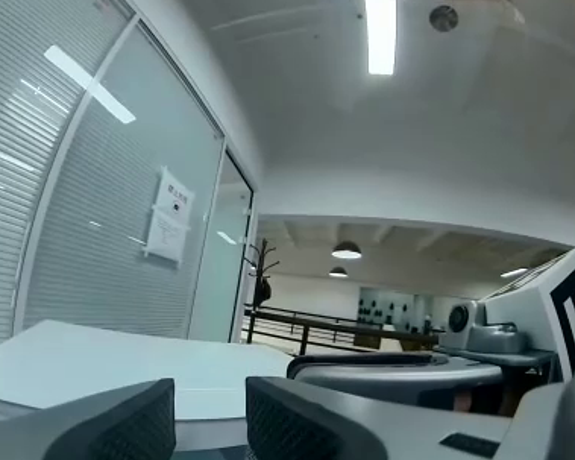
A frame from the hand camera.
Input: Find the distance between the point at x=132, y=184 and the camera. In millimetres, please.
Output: 865 mm.
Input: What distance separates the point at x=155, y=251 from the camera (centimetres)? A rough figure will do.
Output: 100 cm.
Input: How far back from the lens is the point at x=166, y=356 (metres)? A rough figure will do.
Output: 0.25 m.
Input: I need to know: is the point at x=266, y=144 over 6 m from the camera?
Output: No.
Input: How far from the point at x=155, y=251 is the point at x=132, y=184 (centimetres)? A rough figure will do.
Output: 35 cm.
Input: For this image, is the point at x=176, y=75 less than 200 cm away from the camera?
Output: Yes.
